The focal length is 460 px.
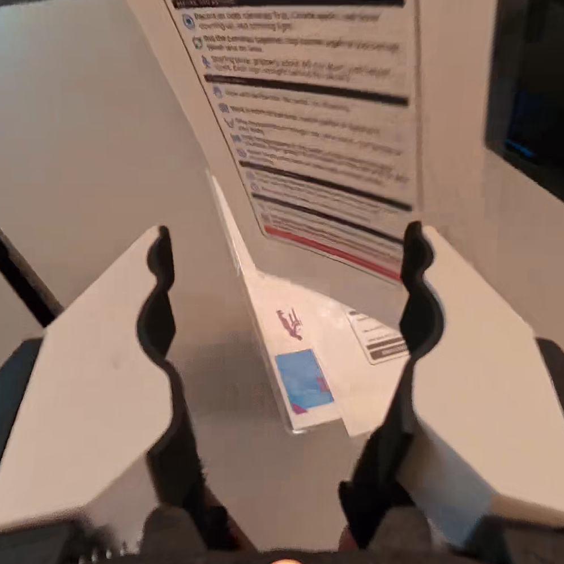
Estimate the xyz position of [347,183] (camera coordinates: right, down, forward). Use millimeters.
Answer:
(34, -50, 229)

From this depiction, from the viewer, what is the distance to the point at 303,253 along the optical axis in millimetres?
292

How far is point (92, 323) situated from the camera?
94mm

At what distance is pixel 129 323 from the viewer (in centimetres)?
9.4

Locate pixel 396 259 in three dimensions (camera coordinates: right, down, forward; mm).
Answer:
(62, -13, 246)

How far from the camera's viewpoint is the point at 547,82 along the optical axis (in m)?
0.84

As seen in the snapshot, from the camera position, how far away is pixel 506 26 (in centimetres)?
82.9

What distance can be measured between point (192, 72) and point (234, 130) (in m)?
0.03

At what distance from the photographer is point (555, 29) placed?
0.80 metres

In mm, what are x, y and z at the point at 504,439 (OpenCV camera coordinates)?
(34, 24, 70)

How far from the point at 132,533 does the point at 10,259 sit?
1.294ft

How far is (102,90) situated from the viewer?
537 millimetres

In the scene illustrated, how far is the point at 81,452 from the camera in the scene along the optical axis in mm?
70

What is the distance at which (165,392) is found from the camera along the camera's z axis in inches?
3.11
